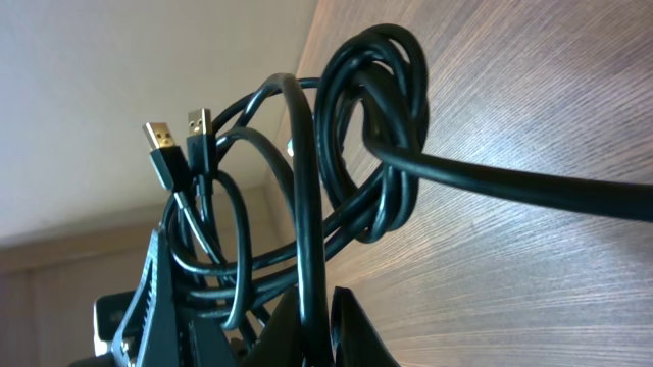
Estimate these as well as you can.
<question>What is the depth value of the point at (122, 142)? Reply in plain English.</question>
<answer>It's roughly 62.4 cm from the lens.</answer>
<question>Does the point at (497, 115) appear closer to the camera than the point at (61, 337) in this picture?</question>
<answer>yes</answer>
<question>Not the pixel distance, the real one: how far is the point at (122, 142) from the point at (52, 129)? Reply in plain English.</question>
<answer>My estimate is 10.8 cm.</answer>
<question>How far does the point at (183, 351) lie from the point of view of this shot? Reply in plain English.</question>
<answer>I'd estimate 15.7 cm.</answer>
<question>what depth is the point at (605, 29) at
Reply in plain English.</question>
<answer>The depth is 18.2 cm.</answer>
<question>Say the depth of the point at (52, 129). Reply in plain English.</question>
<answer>Somewhere near 53.7 cm.</answer>
